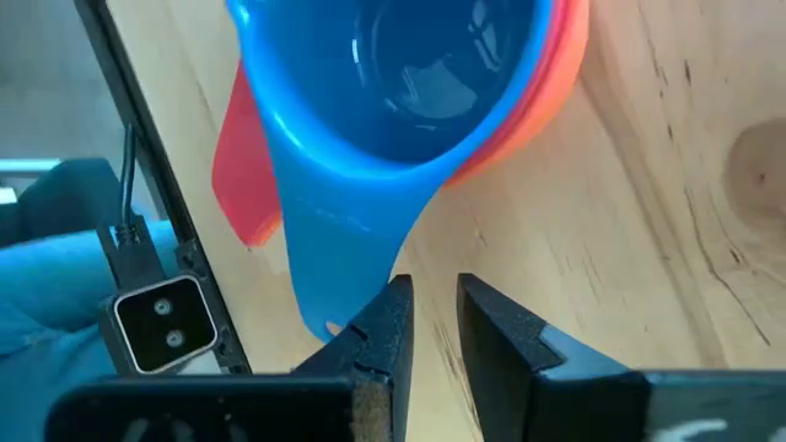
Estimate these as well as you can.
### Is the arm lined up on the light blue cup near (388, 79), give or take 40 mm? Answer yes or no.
No

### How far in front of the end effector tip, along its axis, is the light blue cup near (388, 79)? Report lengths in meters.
0.041

